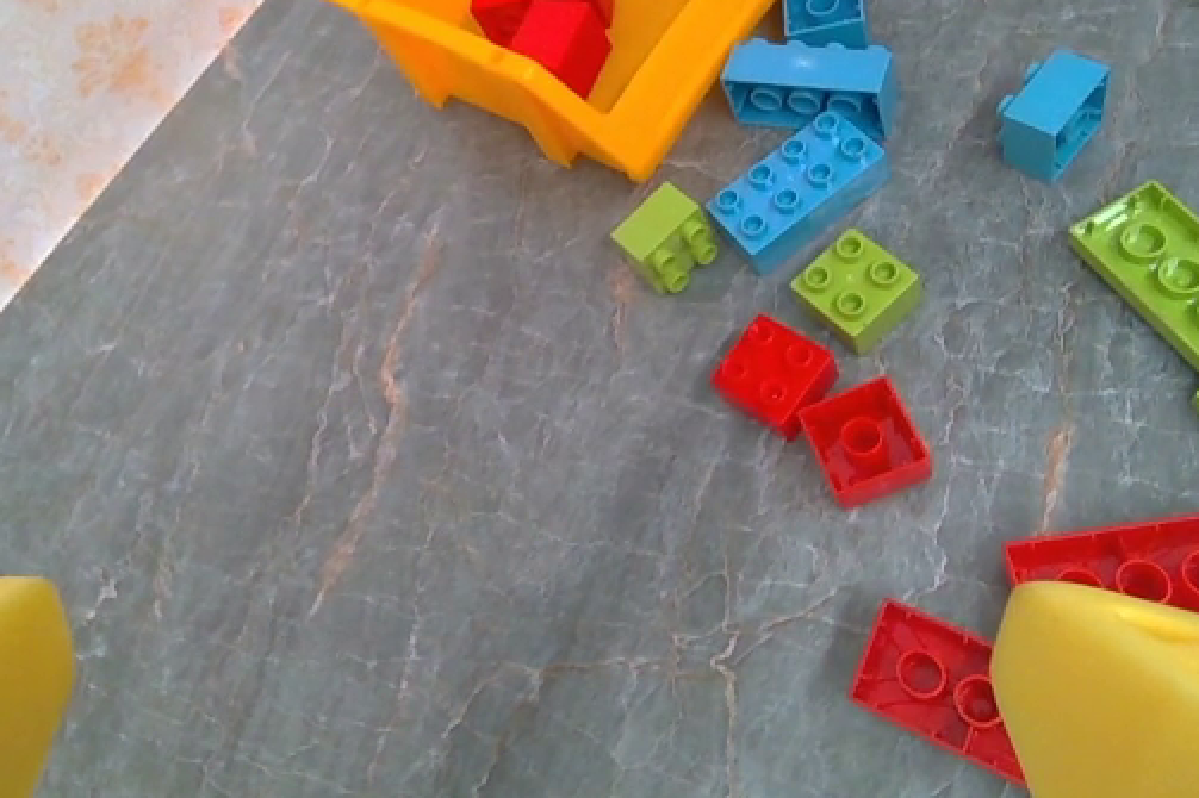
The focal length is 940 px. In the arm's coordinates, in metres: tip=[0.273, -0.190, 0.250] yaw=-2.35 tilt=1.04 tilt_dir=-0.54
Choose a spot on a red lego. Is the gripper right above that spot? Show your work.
Red lego: at (923, 677)
Spot straight below the gripper: (834, 765)
Error right in the image: about 0.031 m
Error up in the image: about 0.021 m
Image right, in the arm's axes = (cos(yaw), sin(yaw)) = (cos(-2.35), sin(-2.35)) = (-0.703, -0.711)
Image up, in the arm's axes = (-sin(yaw), cos(yaw)) = (0.711, -0.703)
Move = error right * image right + error up * image up = 0.031 * (-0.703, -0.711) + 0.021 * (0.711, -0.703) = (-0.007, -0.037) m
Target = tip + move = (0.273, -0.190) + (-0.007, -0.037) = (0.266, -0.227) m
Distance to move = sqrt((-0.007)^2 + (-0.037)^2) = 0.038 m
Lined up (within 0.02 m)? 0.038 >= 0.02, so no
